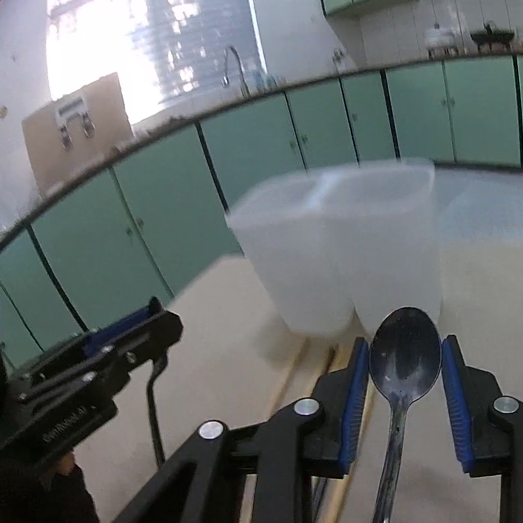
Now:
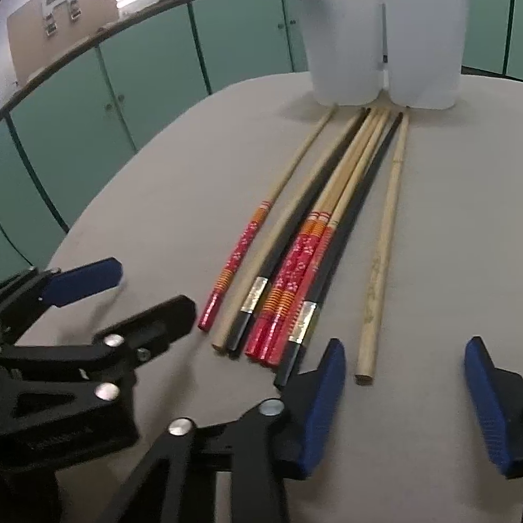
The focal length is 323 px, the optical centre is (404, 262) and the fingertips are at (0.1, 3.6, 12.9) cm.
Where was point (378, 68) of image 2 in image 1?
[342, 294]
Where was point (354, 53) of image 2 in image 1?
[312, 285]
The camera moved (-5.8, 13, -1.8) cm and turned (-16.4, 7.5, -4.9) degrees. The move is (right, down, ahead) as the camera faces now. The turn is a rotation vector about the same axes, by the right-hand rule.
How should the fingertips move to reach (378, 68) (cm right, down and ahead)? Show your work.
Same point in image 1: (342, 294)
Lens distortion: too large to triangulate
Depth by eye ≈ 25.9 cm
Right of the camera ≈ -2.5 cm
Down from the camera ≈ -18.0 cm
Offset = (right, down, depth) - fingertips = (-2.5, -18.0, 25.9) - (0.1, 3.6, 12.9) = (-2.6, -21.6, 13.0) cm
Would closing now pinch that exact spot? no
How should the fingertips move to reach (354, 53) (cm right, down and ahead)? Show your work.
Same point in image 1: (312, 285)
Lens distortion: too large to triangulate
Depth by eye ≈ 23.8 cm
Right of the camera ≈ -4.4 cm
Down from the camera ≈ -18.4 cm
Offset = (right, down, depth) - fingertips = (-4.4, -18.4, 23.8) - (0.1, 3.6, 12.9) = (-4.5, -22.0, 10.9) cm
Would closing now pinch that exact spot? no
